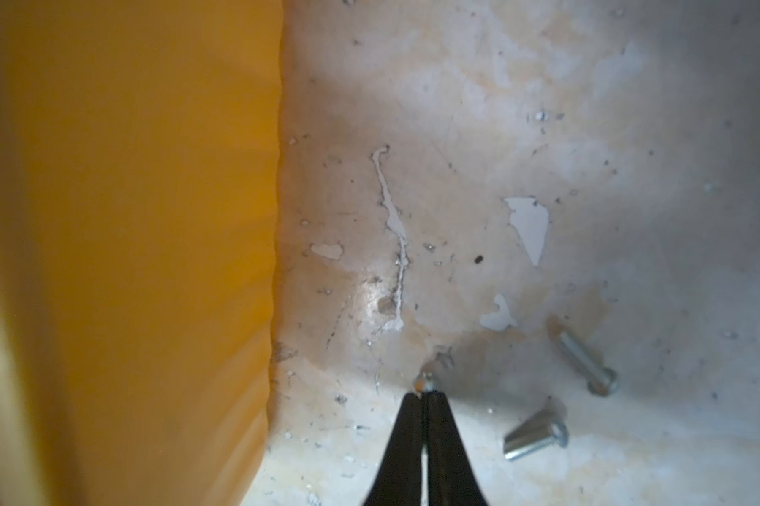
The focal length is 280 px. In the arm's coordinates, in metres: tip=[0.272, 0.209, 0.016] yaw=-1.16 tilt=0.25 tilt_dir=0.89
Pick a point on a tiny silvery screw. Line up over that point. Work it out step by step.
Tiny silvery screw: pixel (426, 381)
Going straight down, the gripper lands at: (423, 414)
Offset right in the picture: about 0.001 m
Offset up in the picture: about 0.006 m
Picture right, in the arm's axes = (cos(yaw), sin(yaw)) = (cos(-1.16), sin(-1.16)) = (0.399, -0.917)
Picture up, in the arm's axes = (-sin(yaw), cos(yaw)) = (0.917, 0.399)
Move = offset right * picture right + offset up * picture up = 0.001 * (0.399, -0.917) + 0.006 * (0.917, 0.399) = (0.006, 0.001) m
Goal = tip + move = (0.272, 0.209) + (0.006, 0.001) = (0.278, 0.210) m
Distance to move = sqrt(0.006^2 + 0.001^2) = 0.006 m
Lined up before moving (within 0.02 m)? 0.006 < 0.02, so yes
